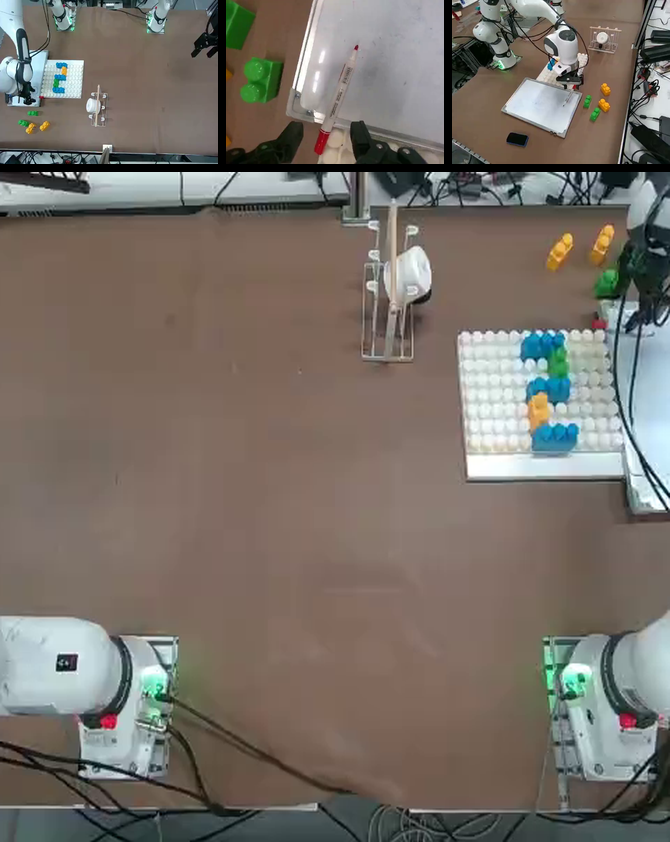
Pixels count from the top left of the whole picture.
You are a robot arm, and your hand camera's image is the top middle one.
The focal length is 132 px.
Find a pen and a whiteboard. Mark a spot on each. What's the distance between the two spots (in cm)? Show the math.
Pen: at (338, 99), depth ≈ 18.6 cm
Whiteboard: at (389, 68), depth ≈ 19.8 cm
Difference across the image ≈ 9.0 cm
Depth difference = 19.8 − 18.6 = 1.2 cm
Straight-line distance = √(difference across the image² + depth difference²) = √(9.0² + 1.2²) = 9.1 cm
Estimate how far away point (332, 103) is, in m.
0.19
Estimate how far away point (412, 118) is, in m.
0.21
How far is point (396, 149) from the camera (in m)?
0.20
